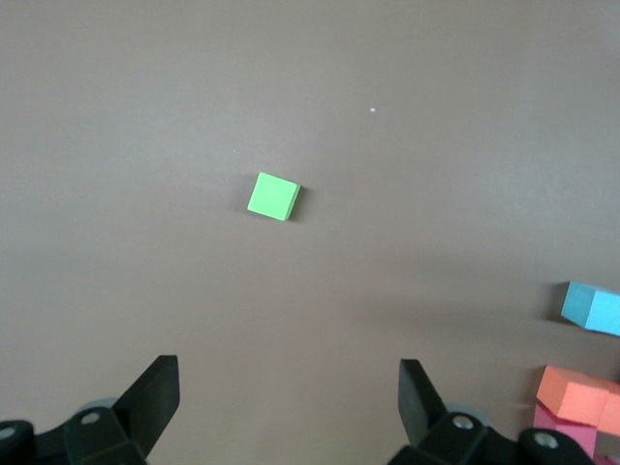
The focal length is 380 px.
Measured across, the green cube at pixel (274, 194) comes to 63 mm.
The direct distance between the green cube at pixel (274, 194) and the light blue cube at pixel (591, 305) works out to 502 mm.
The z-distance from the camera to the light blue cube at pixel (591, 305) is 555 mm.
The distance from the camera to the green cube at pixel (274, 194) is 566 mm.
